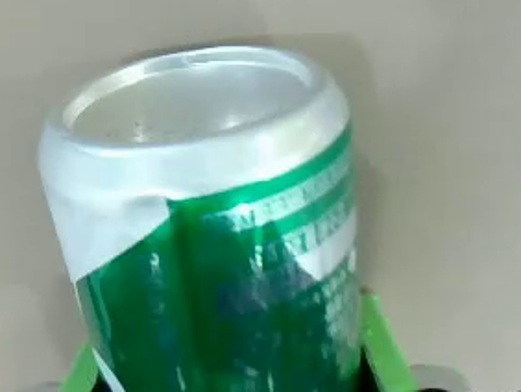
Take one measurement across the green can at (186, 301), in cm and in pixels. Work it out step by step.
True size ≈ 4.7 cm
Opposite edges: (84, 312), (359, 283)
Apparent size = √((359 − 84)² + (312 − 283)²) = 277 px
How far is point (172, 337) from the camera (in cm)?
9.9
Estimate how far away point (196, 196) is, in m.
0.092
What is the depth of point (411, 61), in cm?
13.3
